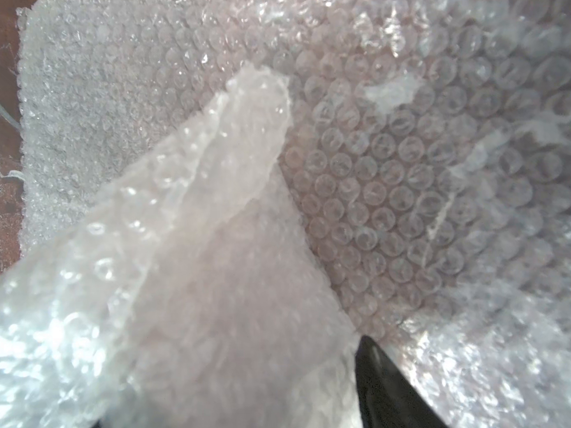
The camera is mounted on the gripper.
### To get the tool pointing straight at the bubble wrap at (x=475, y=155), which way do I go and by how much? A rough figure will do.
Right 8 cm, up 5 cm

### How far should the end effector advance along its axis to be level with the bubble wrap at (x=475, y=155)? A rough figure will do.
~4 cm

